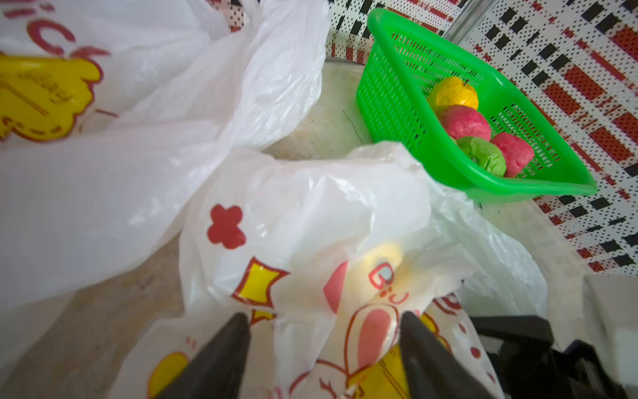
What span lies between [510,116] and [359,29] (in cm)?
33.2

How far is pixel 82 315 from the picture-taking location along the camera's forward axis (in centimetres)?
11.8

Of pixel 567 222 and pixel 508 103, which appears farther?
pixel 567 222

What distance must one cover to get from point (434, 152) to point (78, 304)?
0.27 metres

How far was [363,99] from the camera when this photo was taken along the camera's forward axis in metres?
0.31

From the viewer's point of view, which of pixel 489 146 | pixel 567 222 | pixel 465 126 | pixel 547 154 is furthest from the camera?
pixel 567 222

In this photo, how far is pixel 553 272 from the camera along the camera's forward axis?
0.35m

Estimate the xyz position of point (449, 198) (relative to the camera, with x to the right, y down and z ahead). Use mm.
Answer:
(84, 1, 148)

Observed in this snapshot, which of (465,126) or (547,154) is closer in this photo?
(465,126)

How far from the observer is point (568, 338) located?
0.29m

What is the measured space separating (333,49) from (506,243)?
40.7cm

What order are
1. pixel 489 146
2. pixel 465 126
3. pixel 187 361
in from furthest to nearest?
pixel 465 126 > pixel 489 146 > pixel 187 361

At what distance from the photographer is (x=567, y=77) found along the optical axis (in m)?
0.44

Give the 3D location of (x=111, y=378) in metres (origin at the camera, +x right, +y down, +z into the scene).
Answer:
(-0.105, 0.085, 0.112)

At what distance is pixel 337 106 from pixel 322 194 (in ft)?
0.80

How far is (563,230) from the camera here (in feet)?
1.64

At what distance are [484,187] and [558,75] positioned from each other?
0.48m

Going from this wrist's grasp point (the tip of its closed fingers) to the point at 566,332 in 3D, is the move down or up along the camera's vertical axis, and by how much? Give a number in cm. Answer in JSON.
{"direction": "down", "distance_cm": 11.6}

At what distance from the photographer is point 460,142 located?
284mm

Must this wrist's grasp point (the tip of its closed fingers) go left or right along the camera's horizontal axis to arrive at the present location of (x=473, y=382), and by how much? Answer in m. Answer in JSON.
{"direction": "right", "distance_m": 0.041}

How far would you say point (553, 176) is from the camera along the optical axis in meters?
0.38

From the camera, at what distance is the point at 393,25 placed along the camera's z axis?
30.1 cm

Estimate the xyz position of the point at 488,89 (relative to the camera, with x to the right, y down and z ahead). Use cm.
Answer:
(33.0, -19.9, 44.3)

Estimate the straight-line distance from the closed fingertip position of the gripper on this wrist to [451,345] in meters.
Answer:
0.06

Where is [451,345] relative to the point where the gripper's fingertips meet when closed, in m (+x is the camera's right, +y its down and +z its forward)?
(0.061, 0.015, 0.010)

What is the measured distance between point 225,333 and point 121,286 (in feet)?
0.32

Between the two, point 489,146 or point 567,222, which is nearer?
point 489,146
